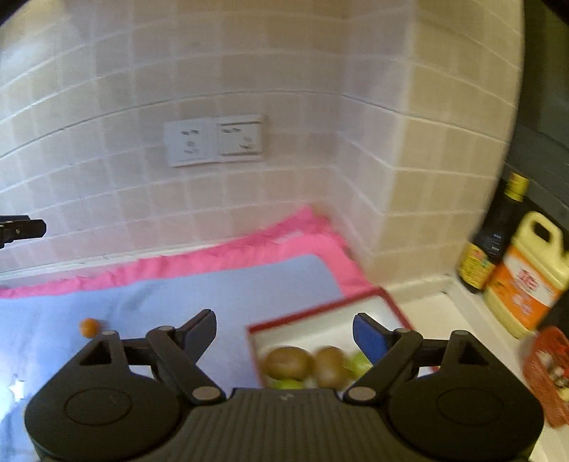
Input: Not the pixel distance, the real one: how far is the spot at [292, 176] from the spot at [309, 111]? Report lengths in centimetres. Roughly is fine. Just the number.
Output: 14
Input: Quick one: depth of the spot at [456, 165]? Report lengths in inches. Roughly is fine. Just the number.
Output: 14
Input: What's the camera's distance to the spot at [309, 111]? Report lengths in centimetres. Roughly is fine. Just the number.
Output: 44
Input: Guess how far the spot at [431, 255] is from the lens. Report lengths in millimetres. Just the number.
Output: 469
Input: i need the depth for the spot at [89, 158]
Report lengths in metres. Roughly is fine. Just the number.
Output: 0.38
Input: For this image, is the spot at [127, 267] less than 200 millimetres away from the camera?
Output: no
